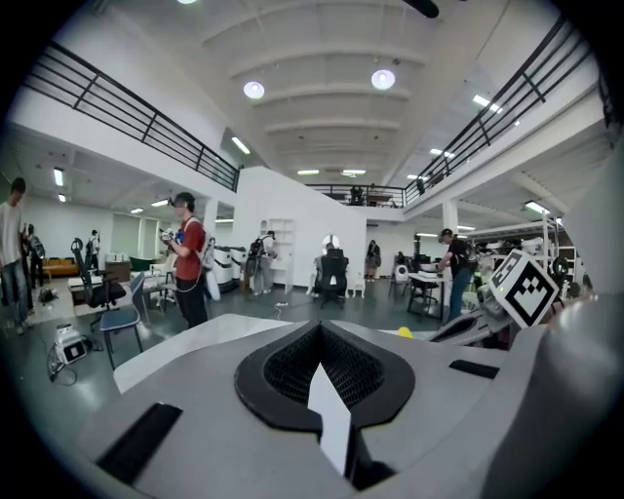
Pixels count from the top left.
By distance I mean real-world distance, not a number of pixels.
The vector from the point at (x=290, y=251) to the point at (x=276, y=124) has a length of 5.16 m.
The vector from the point at (x=430, y=149) to the point at (x=355, y=162) has a length of 3.51 m.
The vector from the point at (x=247, y=172) to the point at (x=205, y=149) has a length of 1.45 m.
